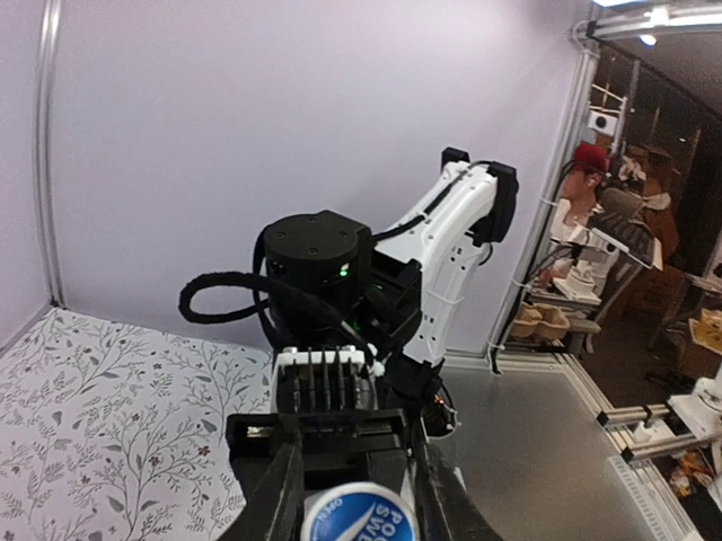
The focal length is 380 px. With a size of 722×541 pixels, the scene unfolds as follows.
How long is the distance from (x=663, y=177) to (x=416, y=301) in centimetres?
441.5

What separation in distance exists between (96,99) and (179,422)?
1.960 ft

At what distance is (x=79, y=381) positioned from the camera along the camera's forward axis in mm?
518

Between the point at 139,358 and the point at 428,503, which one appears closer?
the point at 428,503

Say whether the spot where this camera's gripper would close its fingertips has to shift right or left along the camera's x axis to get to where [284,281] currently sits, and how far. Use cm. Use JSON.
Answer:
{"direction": "left", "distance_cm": 4.2}

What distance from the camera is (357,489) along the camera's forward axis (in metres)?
0.086

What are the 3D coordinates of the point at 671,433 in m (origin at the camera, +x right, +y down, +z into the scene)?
(0.743, 0.396, 0.638)

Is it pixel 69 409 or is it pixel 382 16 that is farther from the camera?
pixel 382 16

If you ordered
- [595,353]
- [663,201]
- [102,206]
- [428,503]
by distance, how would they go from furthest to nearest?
[663,201]
[595,353]
[102,206]
[428,503]

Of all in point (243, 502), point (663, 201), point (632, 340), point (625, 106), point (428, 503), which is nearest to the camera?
point (428, 503)

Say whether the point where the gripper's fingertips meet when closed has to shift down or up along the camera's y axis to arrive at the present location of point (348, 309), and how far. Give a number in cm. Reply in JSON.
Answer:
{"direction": "up", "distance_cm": 2.3}

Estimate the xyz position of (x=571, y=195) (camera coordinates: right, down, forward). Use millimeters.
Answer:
(428, -141, 681)

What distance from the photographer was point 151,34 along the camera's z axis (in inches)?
20.83

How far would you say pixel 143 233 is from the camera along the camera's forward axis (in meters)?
0.679

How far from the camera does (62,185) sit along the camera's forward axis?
0.622 m

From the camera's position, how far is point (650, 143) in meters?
3.068

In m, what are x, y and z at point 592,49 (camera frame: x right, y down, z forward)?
(0.443, -0.409, 0.551)

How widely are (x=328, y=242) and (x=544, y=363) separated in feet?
2.741

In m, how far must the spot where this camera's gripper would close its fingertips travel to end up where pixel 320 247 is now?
0.145

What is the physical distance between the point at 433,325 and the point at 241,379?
35.6 cm

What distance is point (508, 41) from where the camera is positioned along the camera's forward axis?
575 millimetres

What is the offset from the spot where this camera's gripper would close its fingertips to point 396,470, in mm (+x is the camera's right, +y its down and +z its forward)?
(20, 53, 84)

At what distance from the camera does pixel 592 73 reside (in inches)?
22.83

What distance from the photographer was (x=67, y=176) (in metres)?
0.615

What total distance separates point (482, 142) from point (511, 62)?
6.44 inches

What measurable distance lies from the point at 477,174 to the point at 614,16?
0.425m

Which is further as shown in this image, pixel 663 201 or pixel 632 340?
pixel 663 201
